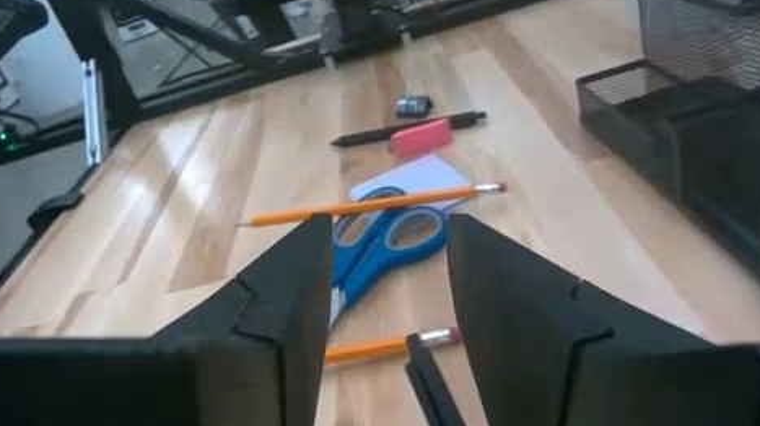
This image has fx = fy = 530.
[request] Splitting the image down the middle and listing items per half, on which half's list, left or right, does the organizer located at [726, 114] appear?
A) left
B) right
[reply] B) right
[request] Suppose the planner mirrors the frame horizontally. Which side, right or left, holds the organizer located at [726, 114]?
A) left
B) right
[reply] A) left
